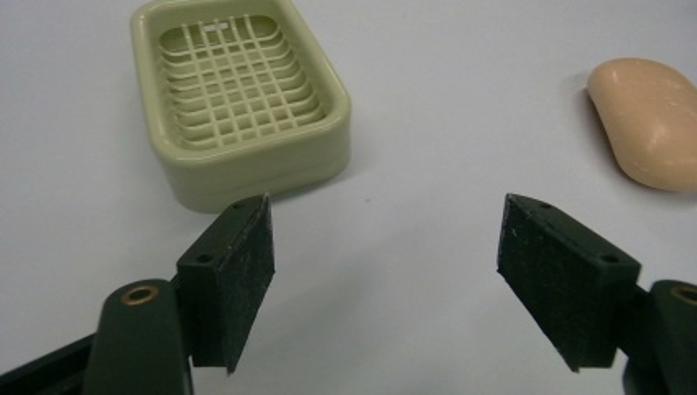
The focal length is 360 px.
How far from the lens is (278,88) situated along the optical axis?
178mm

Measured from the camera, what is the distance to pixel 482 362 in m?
0.128

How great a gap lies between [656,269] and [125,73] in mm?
287

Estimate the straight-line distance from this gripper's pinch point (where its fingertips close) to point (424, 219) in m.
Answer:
0.054

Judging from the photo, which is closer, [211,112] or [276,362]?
[276,362]

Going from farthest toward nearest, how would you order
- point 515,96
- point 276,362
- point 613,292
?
point 515,96, point 276,362, point 613,292

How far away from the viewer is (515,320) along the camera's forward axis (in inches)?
5.42

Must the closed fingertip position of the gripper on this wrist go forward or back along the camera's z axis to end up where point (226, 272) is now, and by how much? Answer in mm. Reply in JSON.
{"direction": "back", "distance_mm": 44}

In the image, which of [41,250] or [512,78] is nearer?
[41,250]

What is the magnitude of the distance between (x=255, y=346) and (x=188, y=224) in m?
0.060

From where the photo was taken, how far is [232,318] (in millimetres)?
72

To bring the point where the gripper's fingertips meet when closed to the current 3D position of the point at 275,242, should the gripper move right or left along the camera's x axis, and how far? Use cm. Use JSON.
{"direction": "left", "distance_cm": 4.0}

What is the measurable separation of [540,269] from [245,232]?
0.068 m

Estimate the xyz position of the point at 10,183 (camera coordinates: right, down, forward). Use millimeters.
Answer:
(-151, -6, 158)

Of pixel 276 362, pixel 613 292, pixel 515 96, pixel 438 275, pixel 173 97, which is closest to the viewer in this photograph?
pixel 613 292

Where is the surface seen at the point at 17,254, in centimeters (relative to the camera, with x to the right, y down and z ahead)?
(-13.1, 2.2, 14.0)

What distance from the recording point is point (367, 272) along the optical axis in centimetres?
14.5

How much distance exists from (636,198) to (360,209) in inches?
5.48

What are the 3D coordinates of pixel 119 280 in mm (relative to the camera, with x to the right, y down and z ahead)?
(-89, 32, 137)

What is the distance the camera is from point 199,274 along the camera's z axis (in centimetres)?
6.6

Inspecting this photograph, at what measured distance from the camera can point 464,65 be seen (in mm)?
229

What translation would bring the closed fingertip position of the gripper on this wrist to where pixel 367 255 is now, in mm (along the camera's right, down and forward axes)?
(-2, 17, 36)

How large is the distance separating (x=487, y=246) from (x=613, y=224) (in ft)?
0.216

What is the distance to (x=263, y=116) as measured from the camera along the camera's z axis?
0.170 m

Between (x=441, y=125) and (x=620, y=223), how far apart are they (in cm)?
9.7

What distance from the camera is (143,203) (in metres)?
0.157

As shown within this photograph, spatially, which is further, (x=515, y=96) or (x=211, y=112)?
(x=515, y=96)
